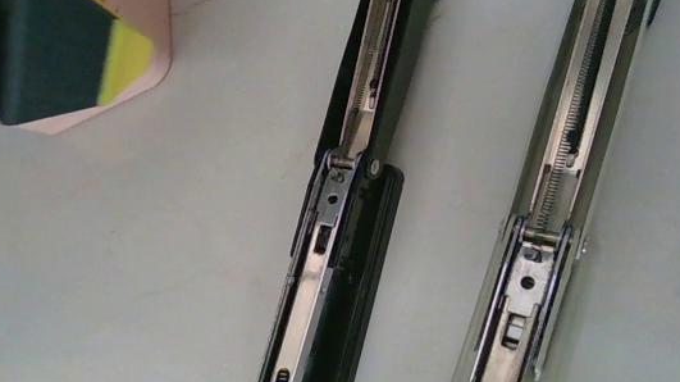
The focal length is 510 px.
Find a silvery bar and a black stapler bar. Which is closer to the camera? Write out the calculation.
Silvery bar: pixel (537, 274), depth ≈ 15.4 cm
Black stapler bar: pixel (352, 287), depth ≈ 20.2 cm
Depths: 15.4 < 20.2
Answer: silvery bar
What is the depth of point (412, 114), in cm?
20.9
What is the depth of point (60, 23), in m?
0.18
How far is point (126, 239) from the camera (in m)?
0.28
